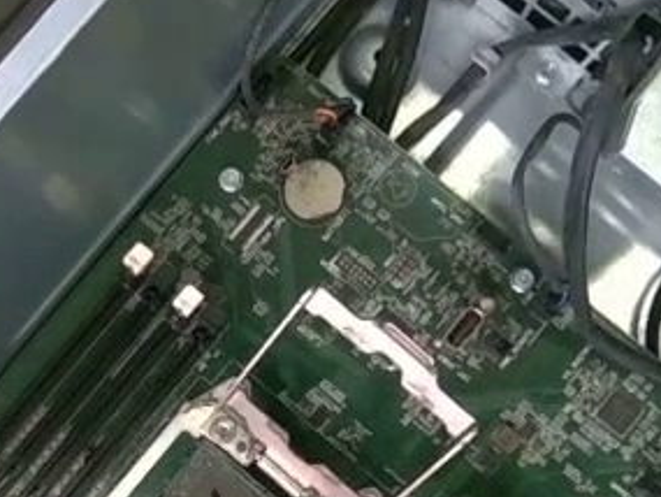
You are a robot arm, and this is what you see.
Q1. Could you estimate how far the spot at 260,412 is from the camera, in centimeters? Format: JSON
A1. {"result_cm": 28.4}

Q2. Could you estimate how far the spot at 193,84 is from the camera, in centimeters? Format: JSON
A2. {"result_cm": 27.0}

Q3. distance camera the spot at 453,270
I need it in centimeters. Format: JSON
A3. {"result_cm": 30.7}

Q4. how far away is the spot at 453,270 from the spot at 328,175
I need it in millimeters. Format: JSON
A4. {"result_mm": 51}

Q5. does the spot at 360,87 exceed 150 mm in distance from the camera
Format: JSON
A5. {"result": true}

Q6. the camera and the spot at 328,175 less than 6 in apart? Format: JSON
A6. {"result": false}

